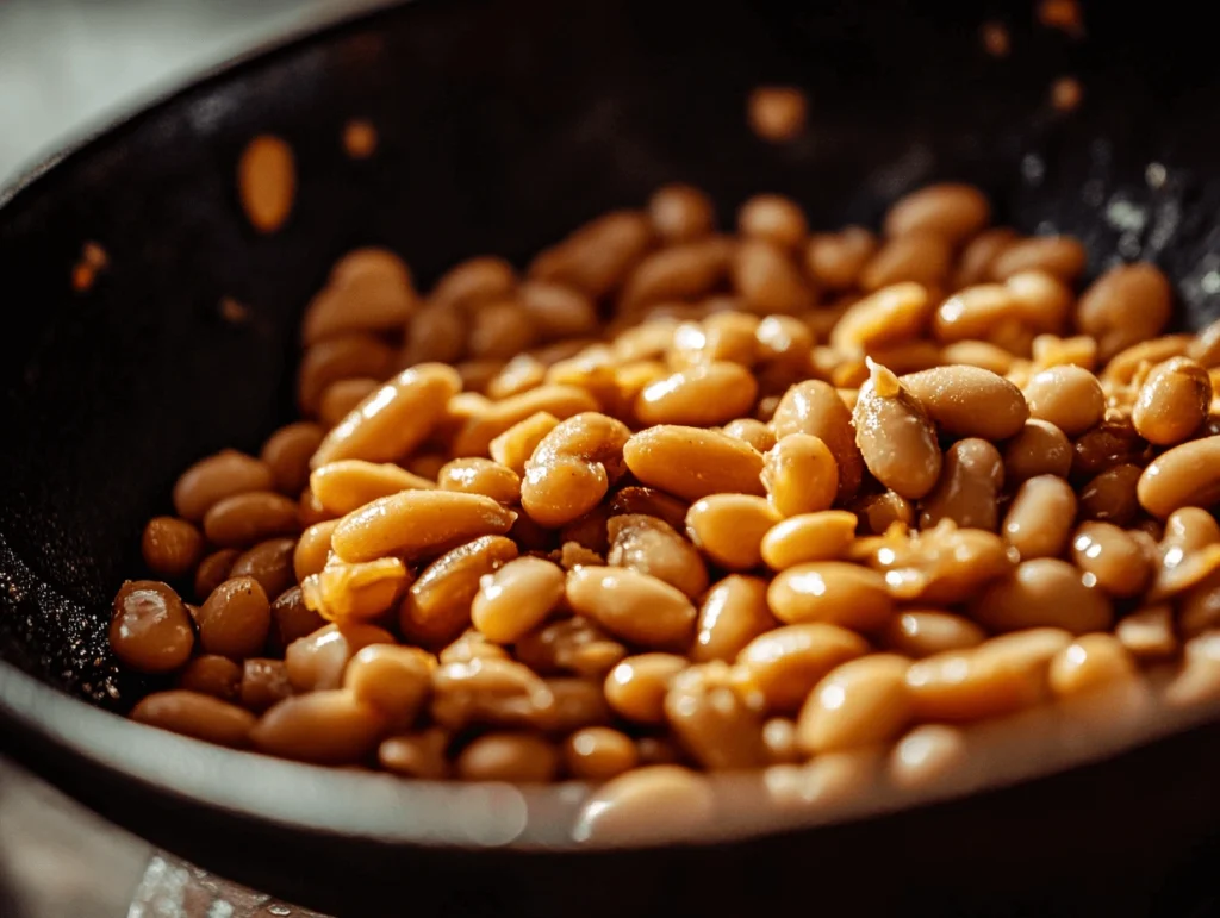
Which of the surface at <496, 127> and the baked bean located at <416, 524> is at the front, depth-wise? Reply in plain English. The baked bean located at <416, 524>, by the look of it.
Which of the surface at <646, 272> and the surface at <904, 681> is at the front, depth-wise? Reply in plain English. The surface at <904, 681>, by the look of it.
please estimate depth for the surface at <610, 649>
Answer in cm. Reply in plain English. 14.9 cm.
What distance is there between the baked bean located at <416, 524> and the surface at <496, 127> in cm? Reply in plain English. Roughly 6.8 cm in a straight line.
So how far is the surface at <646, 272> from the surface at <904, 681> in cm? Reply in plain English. approx 7.9 cm
